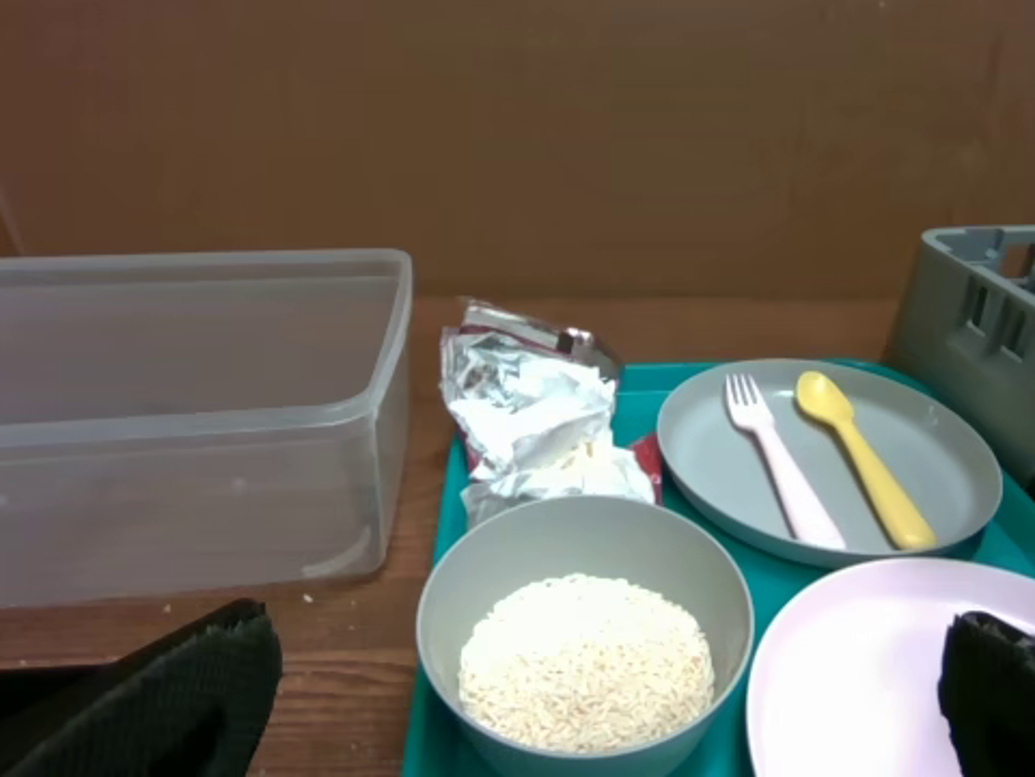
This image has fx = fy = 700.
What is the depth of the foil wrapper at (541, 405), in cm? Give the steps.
Actual size ≈ 8.6 cm
Edges: (458, 422), (615, 391)
Apparent size = sqrt((615 - 458)^2 + (422 - 391)^2) = 160 px
Depth = focal length * actual size / apparent size = 700 * 8.6 / 160 = 37.6 cm
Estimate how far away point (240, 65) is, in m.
0.530
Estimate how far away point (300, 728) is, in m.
0.259
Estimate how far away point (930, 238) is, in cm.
46.3
